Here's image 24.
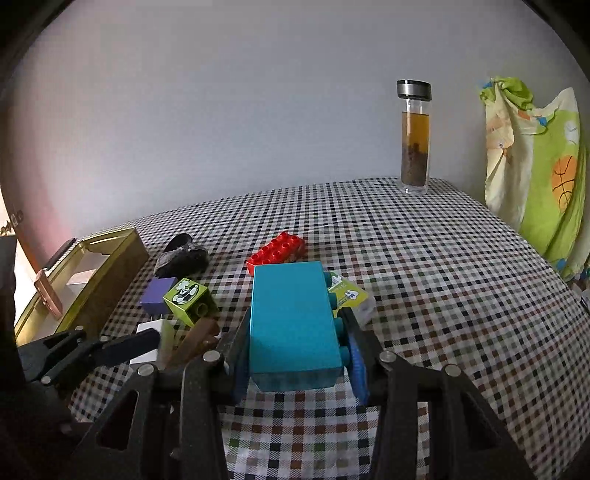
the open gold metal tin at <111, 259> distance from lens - 21.2 cm
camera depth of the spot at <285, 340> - 9.2 cm
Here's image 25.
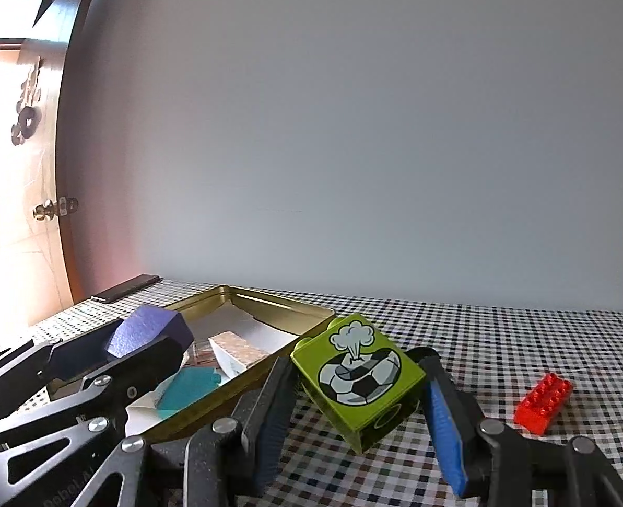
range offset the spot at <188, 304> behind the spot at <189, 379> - 12.7 cm
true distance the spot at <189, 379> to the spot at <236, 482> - 22.1 cm
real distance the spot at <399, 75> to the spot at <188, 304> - 42.5 cm
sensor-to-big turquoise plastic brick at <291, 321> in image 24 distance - 9.9 cm
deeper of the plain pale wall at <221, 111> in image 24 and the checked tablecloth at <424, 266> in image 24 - the plain pale wall
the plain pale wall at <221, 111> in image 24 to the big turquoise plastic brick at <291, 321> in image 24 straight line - 41.1 cm
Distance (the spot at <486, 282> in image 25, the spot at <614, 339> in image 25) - 21.2 cm
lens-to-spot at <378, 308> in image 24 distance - 17.7 cm
